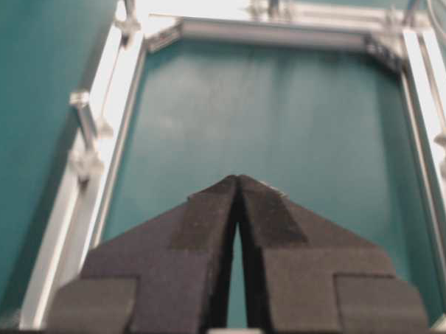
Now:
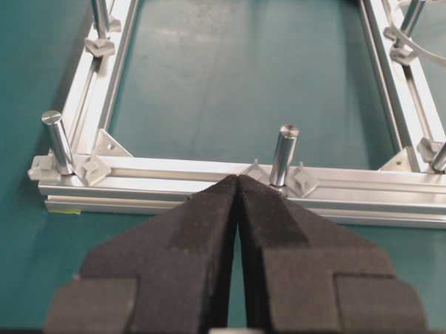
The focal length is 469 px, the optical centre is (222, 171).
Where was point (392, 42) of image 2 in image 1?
[444, 152]
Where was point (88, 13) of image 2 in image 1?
hidden
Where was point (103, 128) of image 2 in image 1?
hidden
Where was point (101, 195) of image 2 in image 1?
out of view
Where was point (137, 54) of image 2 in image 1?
[134, 157]
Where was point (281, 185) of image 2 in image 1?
out of view
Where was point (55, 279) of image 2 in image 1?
out of view
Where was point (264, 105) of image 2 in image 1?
hidden
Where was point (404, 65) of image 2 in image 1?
out of view
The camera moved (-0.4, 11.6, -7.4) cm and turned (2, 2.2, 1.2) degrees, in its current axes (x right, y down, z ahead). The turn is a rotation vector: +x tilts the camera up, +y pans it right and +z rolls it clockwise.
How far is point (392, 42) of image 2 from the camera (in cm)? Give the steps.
Same point in image 1: (444, 152)
Lens distortion: small
Corrected for the turn = (444, 152) rotated by (-2, -2.2, -1.2) degrees = (422, 164)
Shift in y = 164 - 42 = 122 px
Pixels from centre = 164 - 171 = -7 px
Depth = (focal length · move down - pixels from centre · move ahead) / shift = (469 · 11.6 - (-7) · (-7.4)) / 122 = (5440.4 - 51.8) / 122 = 5388.6 / 122 = 44.2 cm
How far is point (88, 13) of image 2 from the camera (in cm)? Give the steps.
Same point in image 1: hidden, so can't triangulate
Estimated depth ≈ 48.9 cm
